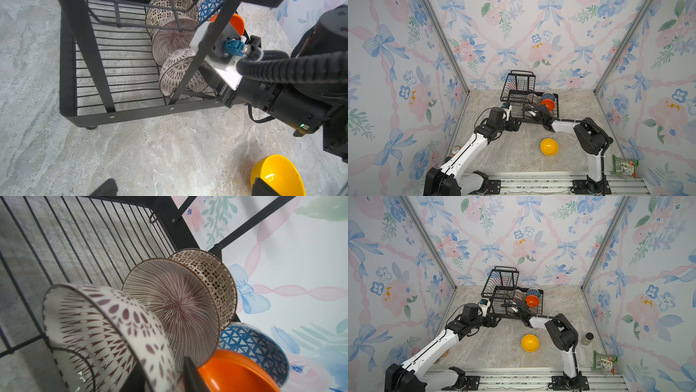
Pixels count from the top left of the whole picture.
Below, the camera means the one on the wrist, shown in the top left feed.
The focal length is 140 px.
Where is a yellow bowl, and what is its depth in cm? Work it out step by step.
Pixel: (280, 176)
Edge pixels: (255, 165), (305, 191)
Size in the image = sqrt((305 - 255)^2 + (191 - 165)^2) = 56 px
Actual size: about 11.1 cm
Depth = focal length * actual size / size in the image = 140 * 11.1 / 56 = 27.8 cm
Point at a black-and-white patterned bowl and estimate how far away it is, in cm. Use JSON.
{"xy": [178, 72], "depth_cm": 23.9}
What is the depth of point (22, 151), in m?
0.208
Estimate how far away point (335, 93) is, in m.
0.129
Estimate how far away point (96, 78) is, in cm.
12.9
